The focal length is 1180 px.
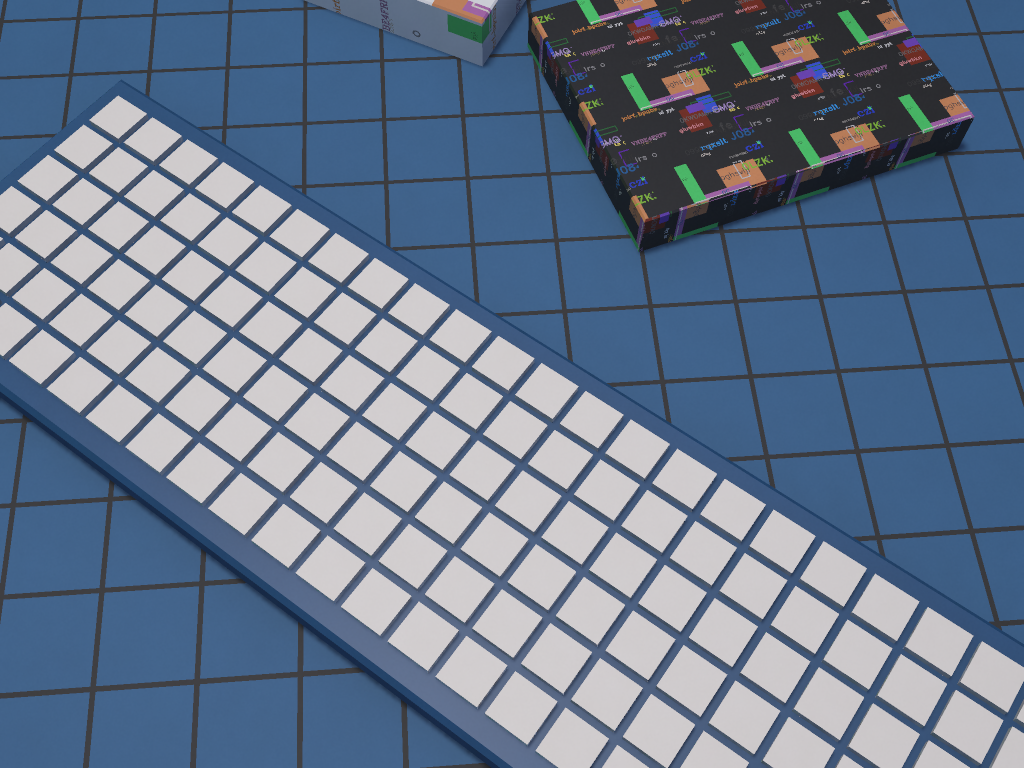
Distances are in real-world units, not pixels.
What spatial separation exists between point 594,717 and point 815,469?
12.4 centimetres

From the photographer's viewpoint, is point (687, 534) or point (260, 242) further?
point (260, 242)

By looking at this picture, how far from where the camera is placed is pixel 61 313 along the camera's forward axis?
427 mm

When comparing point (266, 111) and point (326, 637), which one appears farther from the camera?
point (266, 111)

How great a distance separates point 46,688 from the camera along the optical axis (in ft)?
1.244

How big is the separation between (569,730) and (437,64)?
29.1cm

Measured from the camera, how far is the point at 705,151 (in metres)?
0.463

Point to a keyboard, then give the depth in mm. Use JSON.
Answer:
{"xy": [457, 484], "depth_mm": 401}

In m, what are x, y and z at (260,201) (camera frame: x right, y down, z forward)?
(-0.096, -0.070, 0.453)

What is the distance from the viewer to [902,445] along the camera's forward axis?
1.399ft

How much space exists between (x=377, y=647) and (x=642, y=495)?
101mm

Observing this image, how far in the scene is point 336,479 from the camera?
398mm

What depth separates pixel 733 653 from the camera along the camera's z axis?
371mm

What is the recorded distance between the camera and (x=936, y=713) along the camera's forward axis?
36.6 cm

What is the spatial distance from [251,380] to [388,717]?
0.127 meters

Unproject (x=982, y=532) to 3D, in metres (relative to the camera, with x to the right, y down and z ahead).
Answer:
(0.163, 0.052, 0.411)

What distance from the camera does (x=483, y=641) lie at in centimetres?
37.5

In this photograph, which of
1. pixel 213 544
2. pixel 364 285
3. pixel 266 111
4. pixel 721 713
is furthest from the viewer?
pixel 266 111
